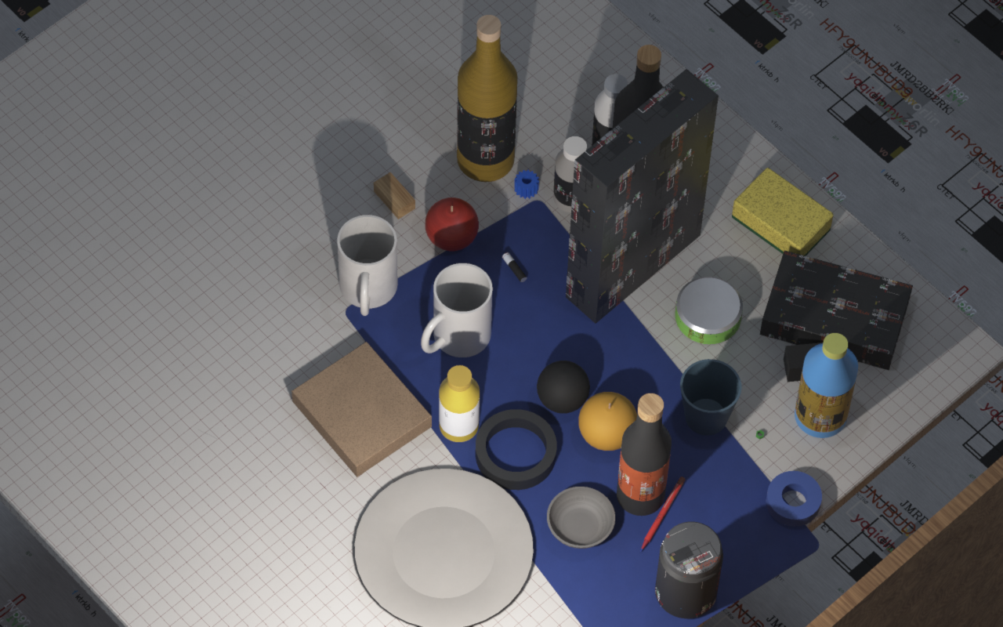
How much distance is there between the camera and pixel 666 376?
4.18 meters

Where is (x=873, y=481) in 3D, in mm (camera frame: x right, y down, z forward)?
(541, 245, 4801)

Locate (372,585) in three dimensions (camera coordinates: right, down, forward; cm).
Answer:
(-15.7, 33.0, 401.3)

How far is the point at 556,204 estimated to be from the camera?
14.142 ft

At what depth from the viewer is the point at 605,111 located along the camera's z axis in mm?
4245

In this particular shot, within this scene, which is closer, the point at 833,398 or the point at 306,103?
the point at 833,398

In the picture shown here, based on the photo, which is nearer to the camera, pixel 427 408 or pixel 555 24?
pixel 427 408

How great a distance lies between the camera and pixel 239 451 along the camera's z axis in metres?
4.12

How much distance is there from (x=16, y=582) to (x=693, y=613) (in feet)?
3.80

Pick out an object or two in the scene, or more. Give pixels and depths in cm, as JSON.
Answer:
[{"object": "cup", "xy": [709, 395], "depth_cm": 415.9}, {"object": "sponge", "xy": [782, 214], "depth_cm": 426.6}]

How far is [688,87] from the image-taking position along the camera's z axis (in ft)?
13.18

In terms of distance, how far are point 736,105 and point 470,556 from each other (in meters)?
1.31

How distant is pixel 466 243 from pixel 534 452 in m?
0.30

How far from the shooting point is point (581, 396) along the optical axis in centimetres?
411.4

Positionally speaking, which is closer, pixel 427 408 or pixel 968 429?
pixel 427 408

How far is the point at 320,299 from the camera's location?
4235 mm

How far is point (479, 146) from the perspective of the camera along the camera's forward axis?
426.0cm

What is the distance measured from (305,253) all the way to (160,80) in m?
0.34
